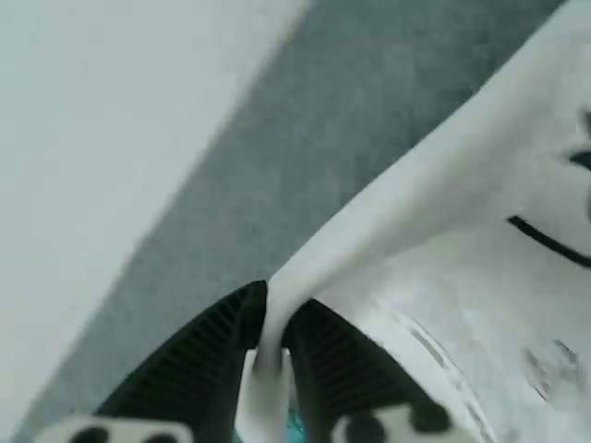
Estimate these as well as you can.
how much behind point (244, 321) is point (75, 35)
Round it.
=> 0.16 m
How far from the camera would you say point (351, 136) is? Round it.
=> 0.29 m
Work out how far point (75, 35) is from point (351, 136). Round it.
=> 0.20 m
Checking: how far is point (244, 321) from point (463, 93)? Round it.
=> 0.20 m
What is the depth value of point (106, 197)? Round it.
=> 0.36 m
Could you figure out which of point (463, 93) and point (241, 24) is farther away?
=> point (241, 24)
